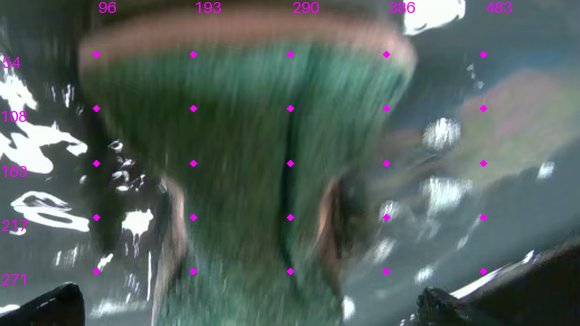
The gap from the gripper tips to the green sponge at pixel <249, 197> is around 3.3 cm.
